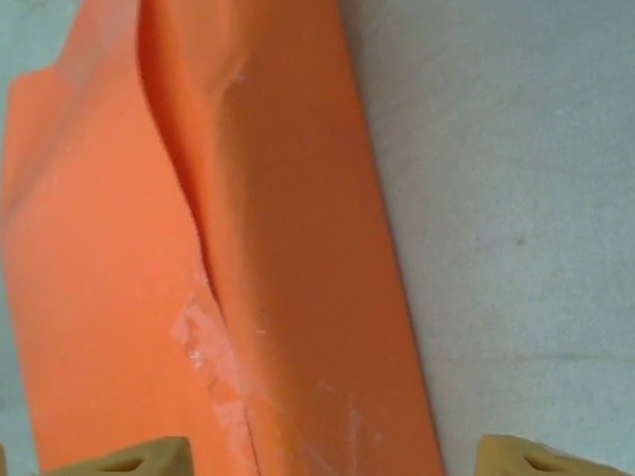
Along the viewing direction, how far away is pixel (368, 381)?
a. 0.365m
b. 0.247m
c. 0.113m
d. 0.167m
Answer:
d
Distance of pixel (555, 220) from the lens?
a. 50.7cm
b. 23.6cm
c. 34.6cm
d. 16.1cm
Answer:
d
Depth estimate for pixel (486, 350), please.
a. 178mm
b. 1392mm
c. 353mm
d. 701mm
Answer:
a
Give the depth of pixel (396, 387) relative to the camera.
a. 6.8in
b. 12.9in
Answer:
a
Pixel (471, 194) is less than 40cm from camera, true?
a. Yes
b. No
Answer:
a
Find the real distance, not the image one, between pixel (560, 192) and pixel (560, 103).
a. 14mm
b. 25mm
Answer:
b
